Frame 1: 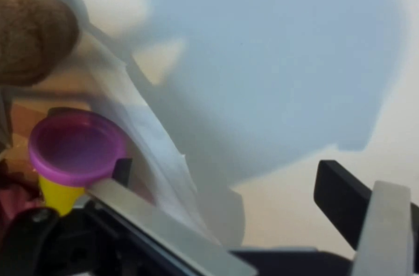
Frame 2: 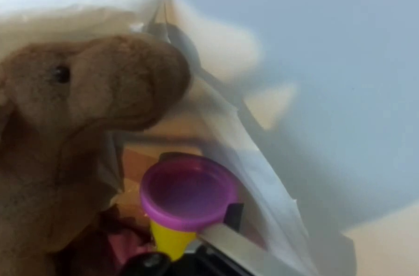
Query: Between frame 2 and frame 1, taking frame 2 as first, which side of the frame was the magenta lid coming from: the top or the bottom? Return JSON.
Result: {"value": "the bottom"}
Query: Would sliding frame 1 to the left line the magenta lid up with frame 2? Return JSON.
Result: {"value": "no"}
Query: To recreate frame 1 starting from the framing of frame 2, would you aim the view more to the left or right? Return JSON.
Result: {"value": "right"}
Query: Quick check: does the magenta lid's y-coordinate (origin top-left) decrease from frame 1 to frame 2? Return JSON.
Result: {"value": "no"}
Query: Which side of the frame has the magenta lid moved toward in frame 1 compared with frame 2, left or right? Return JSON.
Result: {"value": "left"}
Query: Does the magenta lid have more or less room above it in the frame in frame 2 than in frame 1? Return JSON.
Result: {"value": "more"}
